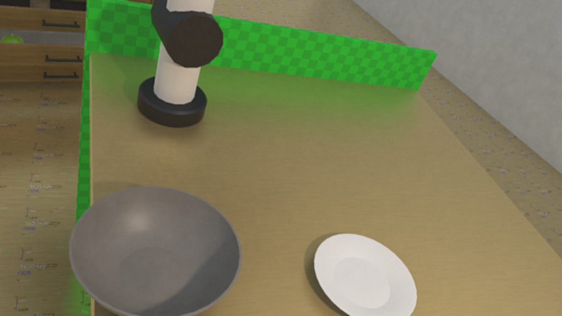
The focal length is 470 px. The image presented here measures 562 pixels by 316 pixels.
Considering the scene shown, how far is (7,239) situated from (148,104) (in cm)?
79.6

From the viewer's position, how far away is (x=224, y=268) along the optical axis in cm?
57.6

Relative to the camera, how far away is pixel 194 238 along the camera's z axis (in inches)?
24.29

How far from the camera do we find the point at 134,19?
0.900 metres

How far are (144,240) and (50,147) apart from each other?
1178mm

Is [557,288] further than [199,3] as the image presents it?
Yes

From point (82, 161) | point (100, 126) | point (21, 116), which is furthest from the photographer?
point (21, 116)

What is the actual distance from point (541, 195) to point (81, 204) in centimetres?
214.1

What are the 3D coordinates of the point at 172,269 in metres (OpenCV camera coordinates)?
(-0.135, 0.139, 0.586)

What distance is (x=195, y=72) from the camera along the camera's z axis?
785mm

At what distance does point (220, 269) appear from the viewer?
579 mm

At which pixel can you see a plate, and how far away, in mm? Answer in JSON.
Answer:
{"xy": [364, 277], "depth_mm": 672}

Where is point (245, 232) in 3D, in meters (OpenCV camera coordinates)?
(-0.051, 0.106, 0.676)

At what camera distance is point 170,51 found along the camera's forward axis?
0.716 meters

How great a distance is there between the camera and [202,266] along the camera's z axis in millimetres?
596

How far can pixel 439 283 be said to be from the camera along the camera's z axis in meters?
0.714

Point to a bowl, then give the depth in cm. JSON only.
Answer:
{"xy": [155, 252], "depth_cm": 59.8}

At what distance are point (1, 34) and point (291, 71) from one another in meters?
1.342

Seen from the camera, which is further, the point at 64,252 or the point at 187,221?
the point at 64,252
